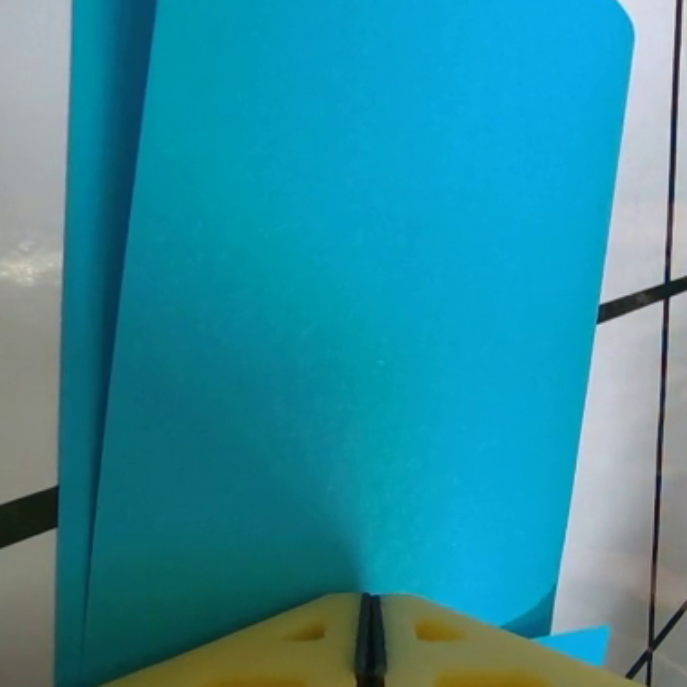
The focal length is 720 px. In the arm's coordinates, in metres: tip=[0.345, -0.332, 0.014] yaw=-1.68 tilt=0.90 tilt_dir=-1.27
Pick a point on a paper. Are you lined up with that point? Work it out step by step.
Paper: at (347, 290)
Where the gripper would land if it went straight down: (336, 610)
Error right in the picture ~ 0.000 m
Error up in the picture ~ 0.044 m
Picture right, in the arm's axes = (cos(yaw), sin(yaw)) = (cos(-1.68), sin(-1.68)) = (-0.109, -0.994)
Picture up, in the arm's axes = (-sin(yaw), cos(yaw)) = (0.994, -0.109)
Move = error right * picture right + error up * picture up = 0.000 * (-0.109, -0.994) + 0.044 * (0.994, -0.109) = (0.044, -0.005) m
Goal = tip + move = (0.345, -0.332) + (0.044, -0.005) = (0.389, -0.337) m
Distance to move = sqrt(0.044**2 + (-0.005)**2) = 0.044 m
Lined up (within 0.02 m)? 0.044 >= 0.02, so no
